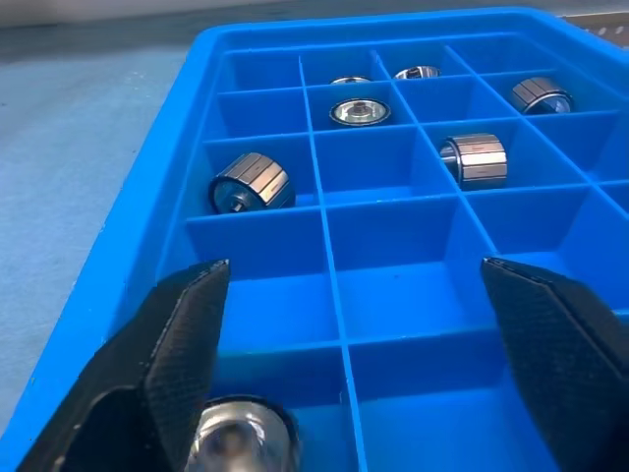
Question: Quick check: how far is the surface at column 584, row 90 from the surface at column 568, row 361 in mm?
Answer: 197 millimetres

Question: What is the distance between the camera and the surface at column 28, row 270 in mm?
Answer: 172 millimetres

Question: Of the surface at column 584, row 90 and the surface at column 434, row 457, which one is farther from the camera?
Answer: the surface at column 584, row 90

